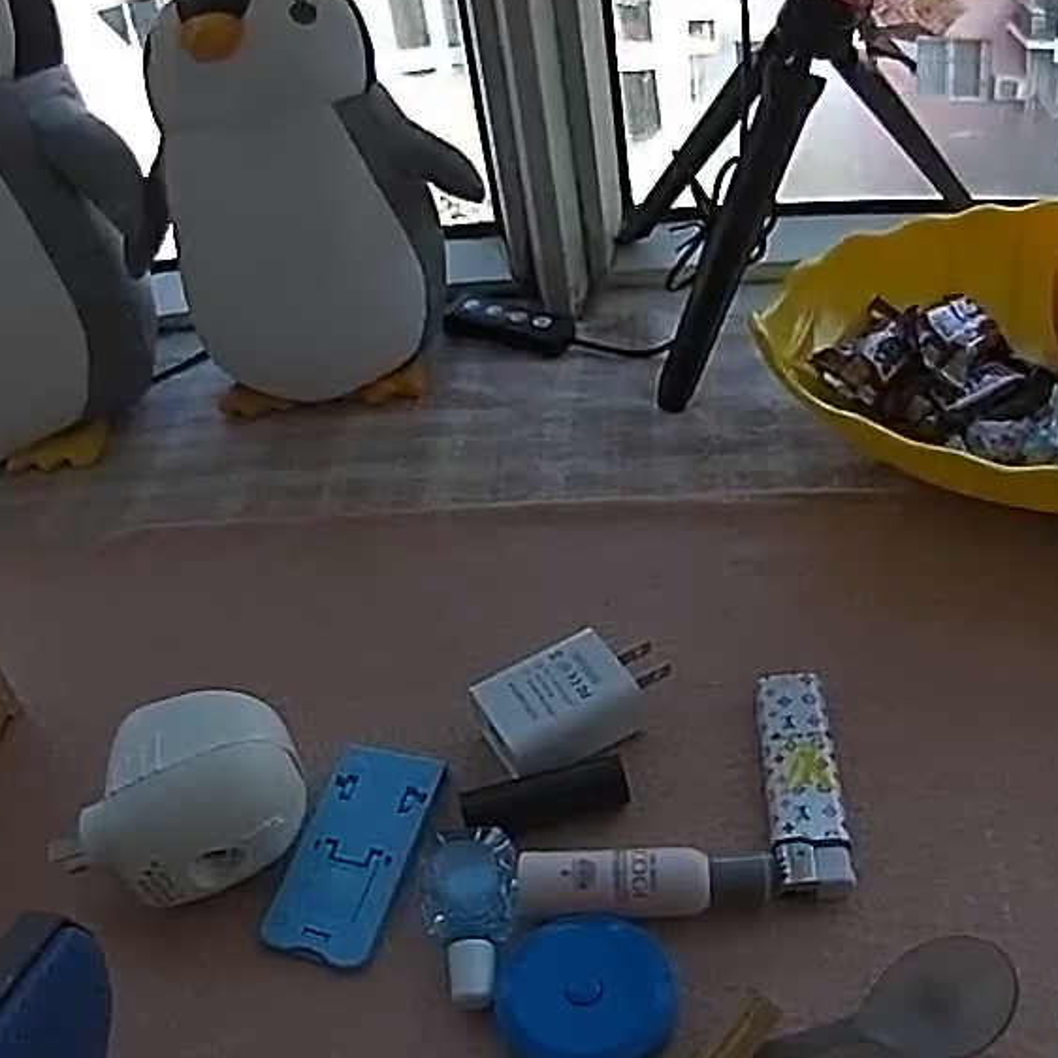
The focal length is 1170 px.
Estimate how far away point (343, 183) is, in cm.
47.5
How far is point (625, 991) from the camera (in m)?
0.300
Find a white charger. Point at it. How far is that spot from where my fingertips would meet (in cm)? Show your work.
Where the fingertips would meet: pixel (603, 909), depth ≈ 12.9 cm
White charger: pixel (561, 705), depth ≈ 36.5 cm
Ahead = object depth - fingertip depth = 36.5 - 12.9 = 23.6 cm
Right of the fingertips ≈ -1.1 cm
Down from the fingertips ≈ 0.0 cm
Total distance = √(ahead² + right² + down²) = √(23.6² + (-1.1)² + 0.0²) = 23.6 cm
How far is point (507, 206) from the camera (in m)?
0.560
